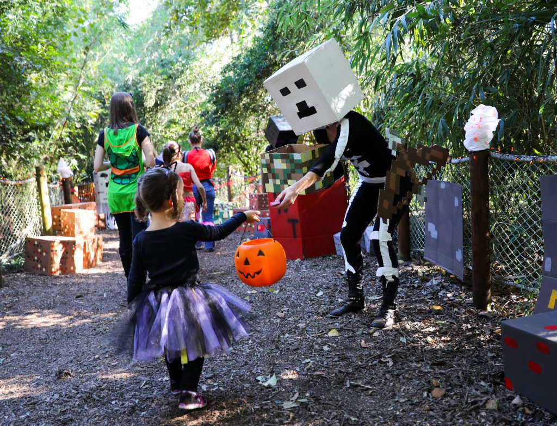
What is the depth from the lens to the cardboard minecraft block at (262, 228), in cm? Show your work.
Edges: (262, 217), (262, 238)
Actual size parallel to the image plane ≈ 31.4 cm
Apparent size = 238 - 217 = 21 px
Focal length ≈ 500 px
Depth = focal length * actual size / apparent size = 500 * 31.4 / 21 = 747.6 cm
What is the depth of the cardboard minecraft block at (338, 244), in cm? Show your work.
Edges: (336, 233), (339, 256)
Actual size parallel to the image plane ≈ 29.8 cm
Apparent size = sqrt((339 - 336)^2 + (256 - 233)^2) = 23 px
Depth = focal length * actual size / apparent size = 500 * 29.8 / 23 = 647.8 cm
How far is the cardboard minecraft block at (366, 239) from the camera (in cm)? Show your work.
Edges: (368, 226), (368, 253)
Actual size parallel to the image plane ≈ 33.2 cm
Apparent size = 253 - 226 = 27 px
Depth = focal length * actual size / apparent size = 500 * 33.2 / 27 = 614.8 cm
